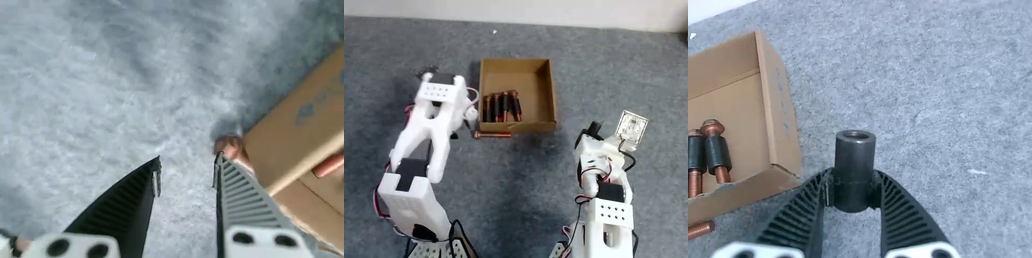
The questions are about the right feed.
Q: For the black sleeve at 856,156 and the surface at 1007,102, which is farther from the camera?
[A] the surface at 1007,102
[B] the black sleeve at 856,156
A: A
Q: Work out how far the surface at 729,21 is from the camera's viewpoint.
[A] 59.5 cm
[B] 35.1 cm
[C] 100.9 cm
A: B
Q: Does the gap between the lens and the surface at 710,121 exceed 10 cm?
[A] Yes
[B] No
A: A
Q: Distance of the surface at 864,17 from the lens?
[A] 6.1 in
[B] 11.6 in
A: B
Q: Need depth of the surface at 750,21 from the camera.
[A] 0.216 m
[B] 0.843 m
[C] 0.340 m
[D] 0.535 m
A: C
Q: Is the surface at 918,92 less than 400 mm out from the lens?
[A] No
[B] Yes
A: B
